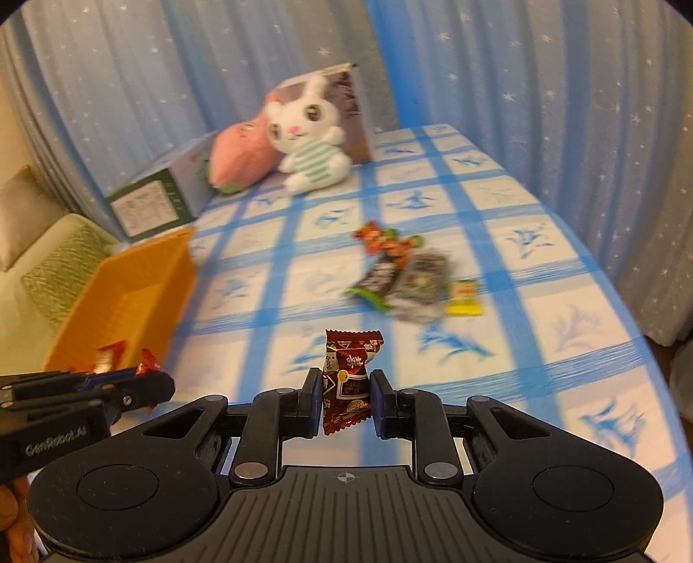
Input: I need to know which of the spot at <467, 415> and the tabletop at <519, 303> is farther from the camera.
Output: The tabletop at <519, 303> is deeper.
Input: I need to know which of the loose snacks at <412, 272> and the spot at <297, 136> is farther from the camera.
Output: The spot at <297, 136> is deeper.
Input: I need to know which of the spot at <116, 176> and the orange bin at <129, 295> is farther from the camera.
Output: The spot at <116, 176> is deeper.
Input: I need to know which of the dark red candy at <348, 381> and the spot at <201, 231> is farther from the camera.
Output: The spot at <201, 231> is deeper.
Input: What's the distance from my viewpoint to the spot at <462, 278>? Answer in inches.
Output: Roughly 11.9 in from the viewpoint.
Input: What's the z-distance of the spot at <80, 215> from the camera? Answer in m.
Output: 1.122 m.
